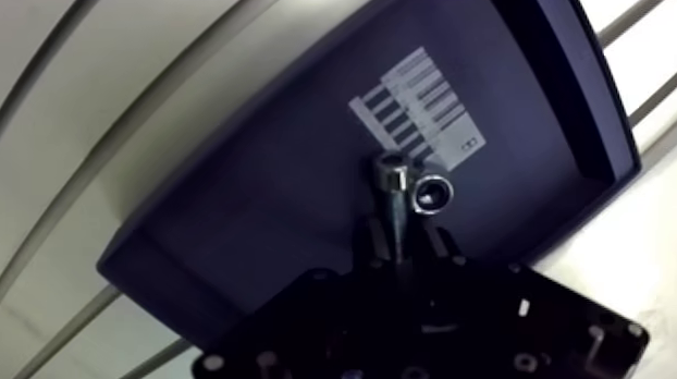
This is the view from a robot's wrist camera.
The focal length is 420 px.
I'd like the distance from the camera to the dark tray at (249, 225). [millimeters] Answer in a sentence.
I'd estimate 174 mm.
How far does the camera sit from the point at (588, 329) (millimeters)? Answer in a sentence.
The depth is 101 mm.
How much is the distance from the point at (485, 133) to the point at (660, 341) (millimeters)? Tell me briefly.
Around 267 mm, point to point.
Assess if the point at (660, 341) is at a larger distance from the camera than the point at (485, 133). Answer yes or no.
yes
